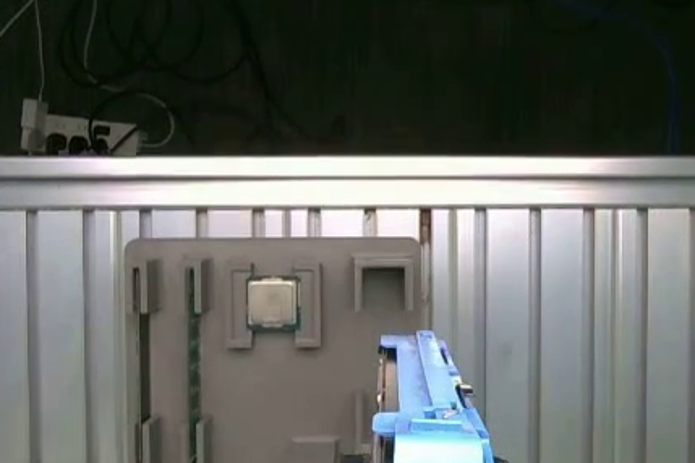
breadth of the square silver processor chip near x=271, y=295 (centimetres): 3.3
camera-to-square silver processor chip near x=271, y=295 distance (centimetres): 43.7
